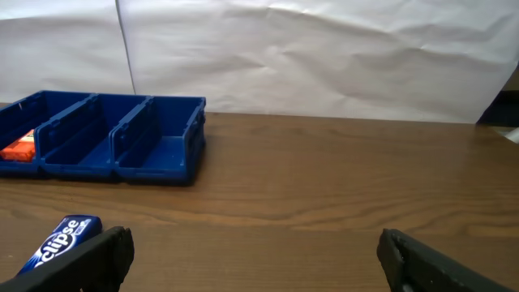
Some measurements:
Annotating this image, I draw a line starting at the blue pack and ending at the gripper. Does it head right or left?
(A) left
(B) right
B
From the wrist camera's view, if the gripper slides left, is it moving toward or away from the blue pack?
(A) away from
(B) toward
B
